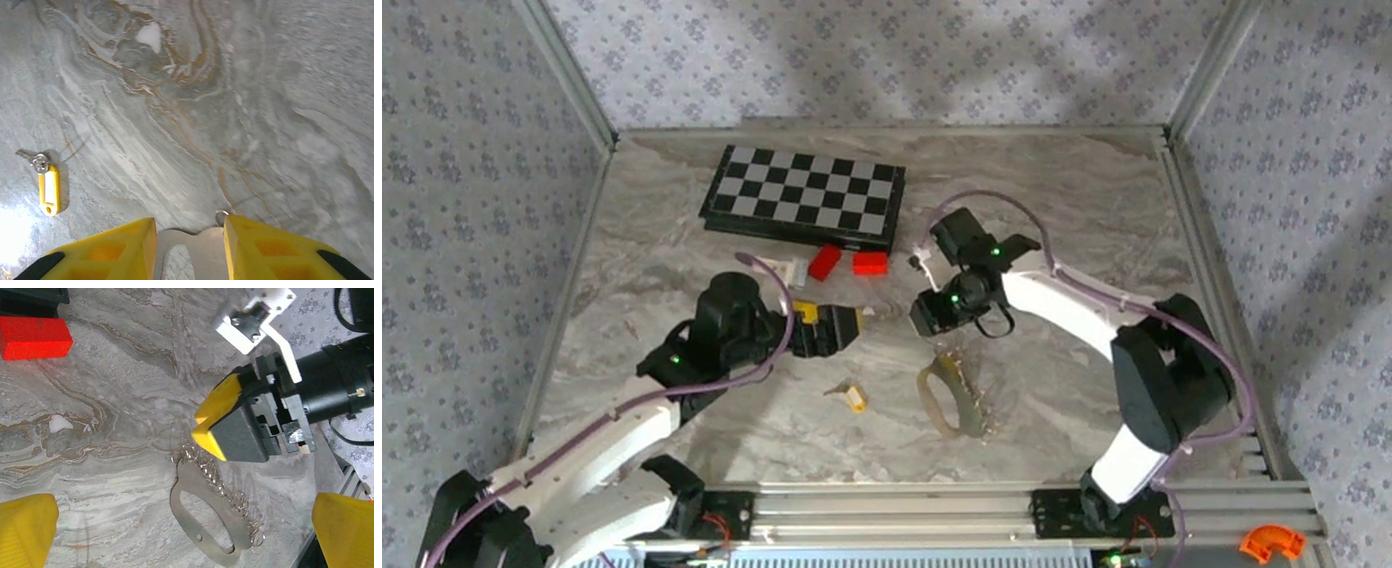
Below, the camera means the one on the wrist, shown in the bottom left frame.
What planar move lines the claw up with the red block located at (33, 338), no forward motion? No need to be exact. Don't use digits.

left by fourteen centimetres, then up by three centimetres

Is the gripper going to be short of the red block located at (33, 338) even after moving 30 centimetres in the direction it points?

no

